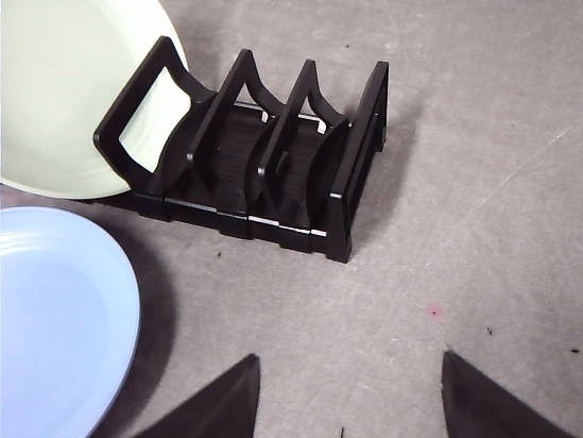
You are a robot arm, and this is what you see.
Query: Does hugging the right side of the frame give more or less clearance from the blue plate at (69, 292) than hugging the left side?
Result: More
Query: Which direction of camera yaw, left or right, would take the blue plate at (69, 292) farther from the middle of the image?
Result: Right
